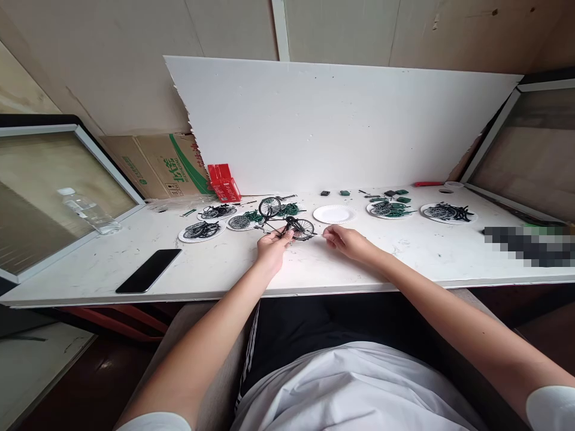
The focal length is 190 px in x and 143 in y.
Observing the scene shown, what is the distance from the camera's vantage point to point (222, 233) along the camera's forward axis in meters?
0.64

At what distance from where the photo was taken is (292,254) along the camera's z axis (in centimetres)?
49.8

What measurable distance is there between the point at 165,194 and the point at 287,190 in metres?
0.58

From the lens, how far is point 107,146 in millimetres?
796

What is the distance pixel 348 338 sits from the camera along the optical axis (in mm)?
395

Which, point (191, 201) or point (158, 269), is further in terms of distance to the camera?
point (191, 201)

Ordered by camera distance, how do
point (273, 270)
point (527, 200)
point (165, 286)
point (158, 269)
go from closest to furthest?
point (273, 270) → point (165, 286) → point (158, 269) → point (527, 200)

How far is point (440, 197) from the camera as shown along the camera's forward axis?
2.304 ft

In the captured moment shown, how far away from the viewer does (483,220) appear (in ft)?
1.79

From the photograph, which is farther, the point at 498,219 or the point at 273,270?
the point at 498,219

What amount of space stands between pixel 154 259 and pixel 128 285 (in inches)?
4.07

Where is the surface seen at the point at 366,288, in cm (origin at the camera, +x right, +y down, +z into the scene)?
(17.0, 20.6, 39.1)

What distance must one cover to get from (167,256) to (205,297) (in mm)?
214

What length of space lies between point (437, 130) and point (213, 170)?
139.7 centimetres

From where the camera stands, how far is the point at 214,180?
795 mm

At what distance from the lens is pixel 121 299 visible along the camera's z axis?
46.4cm

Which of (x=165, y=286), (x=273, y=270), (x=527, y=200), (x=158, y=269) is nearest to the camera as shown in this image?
(x=273, y=270)

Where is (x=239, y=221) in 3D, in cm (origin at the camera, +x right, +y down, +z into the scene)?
(-16.5, 3.0, 67.1)

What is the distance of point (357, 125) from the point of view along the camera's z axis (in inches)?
41.71

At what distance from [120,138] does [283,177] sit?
0.66m

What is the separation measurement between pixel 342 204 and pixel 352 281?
419 mm

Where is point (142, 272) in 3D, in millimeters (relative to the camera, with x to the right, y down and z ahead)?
(-374, 197, 514)

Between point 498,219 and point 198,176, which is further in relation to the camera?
point 198,176
